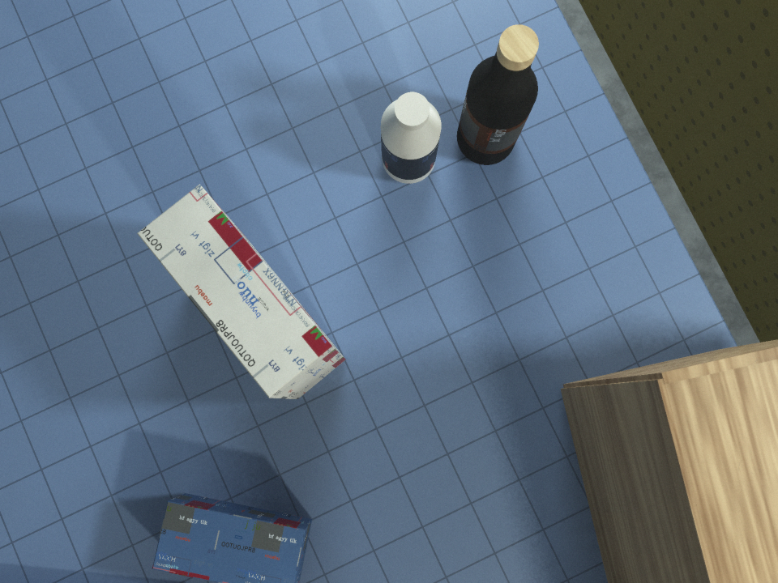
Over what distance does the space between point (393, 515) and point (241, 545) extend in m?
0.152

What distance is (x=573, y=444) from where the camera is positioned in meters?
0.846

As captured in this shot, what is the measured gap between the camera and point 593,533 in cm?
83.5

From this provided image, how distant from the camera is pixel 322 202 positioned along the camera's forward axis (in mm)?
878

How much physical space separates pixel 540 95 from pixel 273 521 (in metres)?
0.497

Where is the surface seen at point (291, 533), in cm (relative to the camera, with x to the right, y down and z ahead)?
(-8.6, 21.4, 76.8)

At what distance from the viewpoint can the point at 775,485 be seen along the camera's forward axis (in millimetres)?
533

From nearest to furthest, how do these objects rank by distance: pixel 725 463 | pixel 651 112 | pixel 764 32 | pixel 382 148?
pixel 725 463 → pixel 382 148 → pixel 764 32 → pixel 651 112

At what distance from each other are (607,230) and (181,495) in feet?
1.609

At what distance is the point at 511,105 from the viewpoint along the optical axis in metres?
0.728

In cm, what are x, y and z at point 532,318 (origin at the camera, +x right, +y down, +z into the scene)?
(14.2, 2.7, 86.2)

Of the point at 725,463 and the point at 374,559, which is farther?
the point at 374,559

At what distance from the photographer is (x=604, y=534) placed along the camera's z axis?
0.798 metres

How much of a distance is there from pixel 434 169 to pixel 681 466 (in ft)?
1.440

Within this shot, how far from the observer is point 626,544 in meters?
0.718

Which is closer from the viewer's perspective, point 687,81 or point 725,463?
point 725,463

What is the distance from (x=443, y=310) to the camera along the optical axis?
863 millimetres
